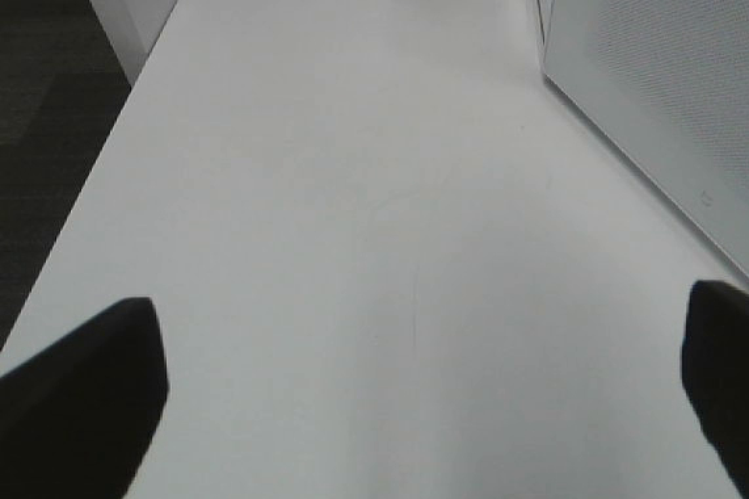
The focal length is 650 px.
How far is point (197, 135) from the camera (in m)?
0.510
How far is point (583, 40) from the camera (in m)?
0.472
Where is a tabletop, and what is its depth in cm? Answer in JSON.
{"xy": [395, 204], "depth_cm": 45.9}
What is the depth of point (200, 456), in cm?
34.4
